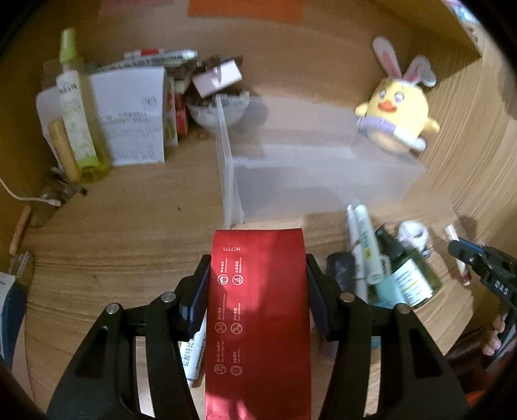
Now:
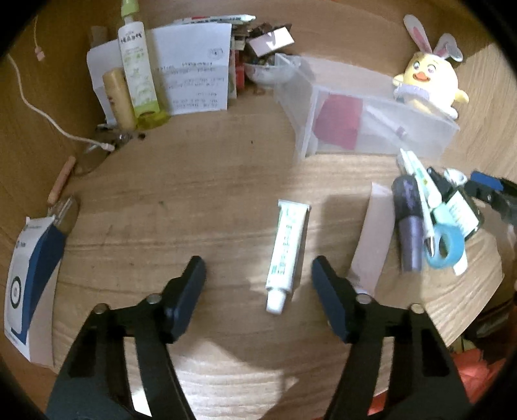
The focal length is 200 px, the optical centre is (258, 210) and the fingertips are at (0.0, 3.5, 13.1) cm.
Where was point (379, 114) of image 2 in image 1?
[317, 174]
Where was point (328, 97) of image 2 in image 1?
[246, 171]
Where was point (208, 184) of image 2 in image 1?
[132, 261]
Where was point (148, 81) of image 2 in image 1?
[85, 135]
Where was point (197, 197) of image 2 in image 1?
[123, 275]
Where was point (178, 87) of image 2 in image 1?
[118, 137]
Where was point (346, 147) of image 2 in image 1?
[281, 212]
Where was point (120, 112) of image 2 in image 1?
[65, 163]
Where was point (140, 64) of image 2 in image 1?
[77, 118]
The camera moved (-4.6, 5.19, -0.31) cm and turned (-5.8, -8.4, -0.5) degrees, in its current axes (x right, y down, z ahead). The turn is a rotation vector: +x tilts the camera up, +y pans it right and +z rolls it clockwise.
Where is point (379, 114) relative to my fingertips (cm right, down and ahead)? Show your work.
Same point in image 1: (317, 174)
Lens distortion: too large to triangulate
Depth ≈ 15.6 cm
Right of the camera ≈ 12.1 cm
Down from the camera ≈ -9.6 cm
From the fingertips = (right, down, depth) − fingertips = (12.1, -9.6, 15.6) − (0.0, 3.5, 13.1) = (12.1, -13.1, 2.5) cm
Between the fingers? no
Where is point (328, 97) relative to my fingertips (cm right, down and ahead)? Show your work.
Same point in image 1: (246, 171)
Lens distortion: too large to triangulate
Depth ≈ 14.0 cm
Right of the camera ≈ 5.8 cm
Down from the camera ≈ -9.4 cm
From the fingertips = (right, down, depth) − fingertips = (5.8, -9.4, 14.0) − (0.0, 3.5, 13.1) = (5.8, -12.9, 0.9) cm
Between the fingers? no
